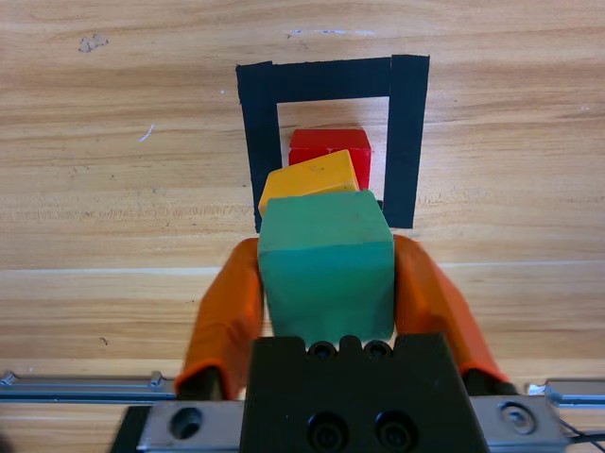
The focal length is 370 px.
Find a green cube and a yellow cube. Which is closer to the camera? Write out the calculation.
Green cube: pixel (326, 252), depth ~ 11.3 cm
Yellow cube: pixel (328, 174), depth ~ 15.4 cm
Comparison: 11.3 < 15.4
Closer: green cube
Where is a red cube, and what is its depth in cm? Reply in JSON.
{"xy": [309, 143], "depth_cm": 18.8}
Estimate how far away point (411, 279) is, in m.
0.111
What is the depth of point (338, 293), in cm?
11.9
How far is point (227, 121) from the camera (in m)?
0.214
